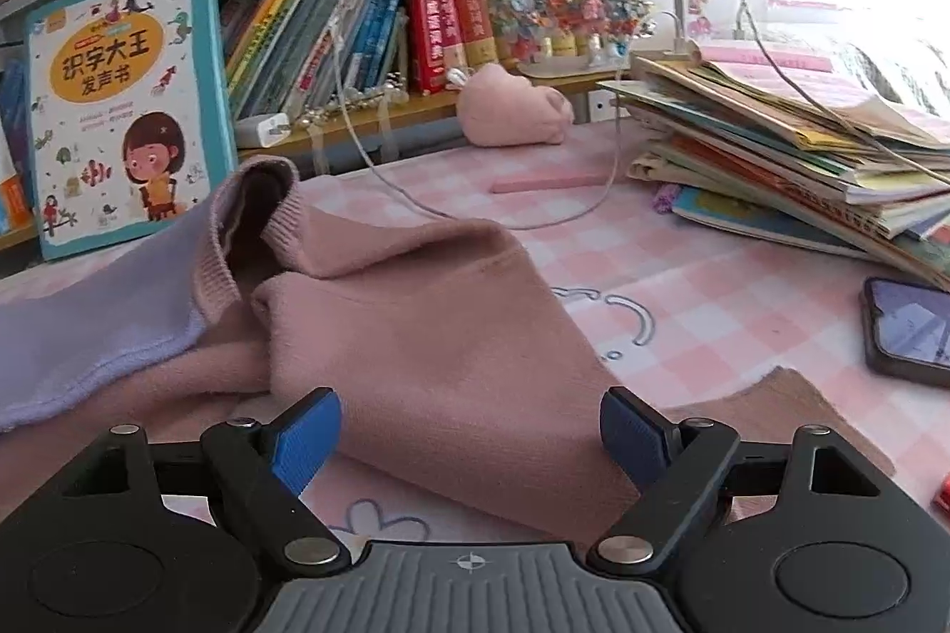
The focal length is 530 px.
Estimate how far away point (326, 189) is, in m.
0.462
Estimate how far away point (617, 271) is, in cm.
29.5
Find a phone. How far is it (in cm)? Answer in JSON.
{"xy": [918, 339], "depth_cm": 18.3}
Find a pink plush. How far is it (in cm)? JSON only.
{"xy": [503, 107], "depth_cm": 48.3}
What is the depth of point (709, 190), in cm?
34.6
